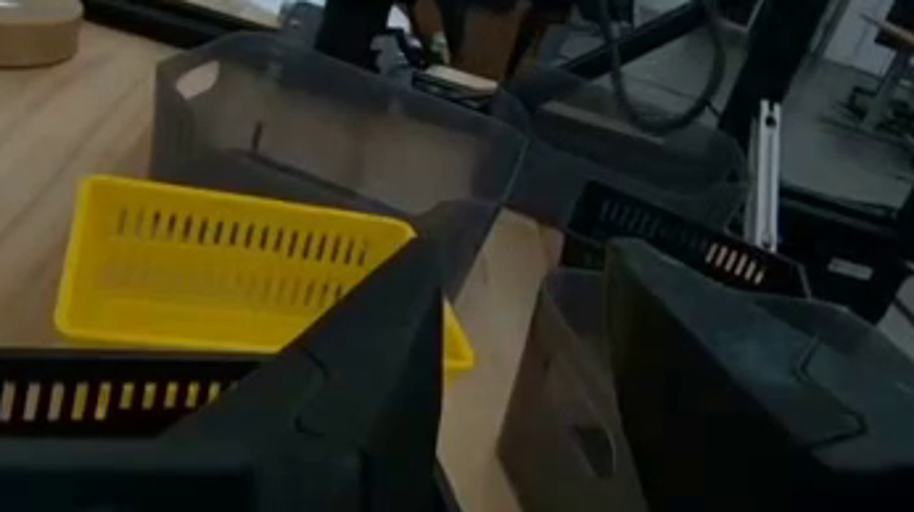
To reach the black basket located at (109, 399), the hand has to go left.
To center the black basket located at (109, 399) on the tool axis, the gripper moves 12 cm to the left and 12 cm down.
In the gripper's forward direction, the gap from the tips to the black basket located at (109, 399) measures 14 cm.
